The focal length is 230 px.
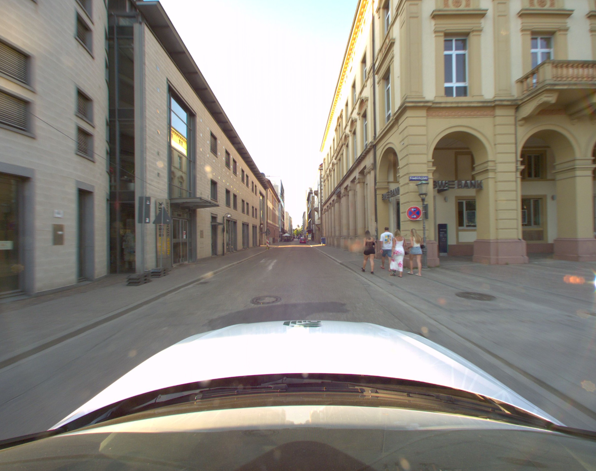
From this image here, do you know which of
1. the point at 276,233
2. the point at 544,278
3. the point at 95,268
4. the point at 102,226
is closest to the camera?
the point at 544,278

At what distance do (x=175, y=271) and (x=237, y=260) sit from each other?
5180 mm

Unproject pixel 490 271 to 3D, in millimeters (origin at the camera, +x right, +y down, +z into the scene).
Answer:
(6710, 1226, 8007)

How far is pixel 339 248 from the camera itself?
2581 cm

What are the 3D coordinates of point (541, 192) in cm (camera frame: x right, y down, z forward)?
(1517, -266, 1424)

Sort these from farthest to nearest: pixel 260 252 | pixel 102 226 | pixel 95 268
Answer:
pixel 260 252
pixel 102 226
pixel 95 268

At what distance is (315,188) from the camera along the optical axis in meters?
52.5

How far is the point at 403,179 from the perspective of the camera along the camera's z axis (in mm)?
10517

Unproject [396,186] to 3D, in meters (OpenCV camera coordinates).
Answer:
(5.09, -2.51, 11.85)

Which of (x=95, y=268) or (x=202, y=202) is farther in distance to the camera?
(x=202, y=202)

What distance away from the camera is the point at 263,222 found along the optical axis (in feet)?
144

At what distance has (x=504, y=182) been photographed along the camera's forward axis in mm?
10002

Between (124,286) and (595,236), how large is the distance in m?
21.5

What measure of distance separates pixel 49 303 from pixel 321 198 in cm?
4561

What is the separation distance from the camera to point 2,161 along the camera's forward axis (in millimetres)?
5516

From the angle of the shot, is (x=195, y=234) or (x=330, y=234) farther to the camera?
(x=330, y=234)

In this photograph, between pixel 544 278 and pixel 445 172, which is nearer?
pixel 544 278

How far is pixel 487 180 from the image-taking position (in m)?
10.3

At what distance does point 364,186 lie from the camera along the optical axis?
17834mm

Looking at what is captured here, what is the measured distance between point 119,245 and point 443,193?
17629 millimetres

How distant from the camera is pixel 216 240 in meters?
18.7

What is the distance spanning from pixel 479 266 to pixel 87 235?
14472 mm

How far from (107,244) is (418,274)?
11.8 m
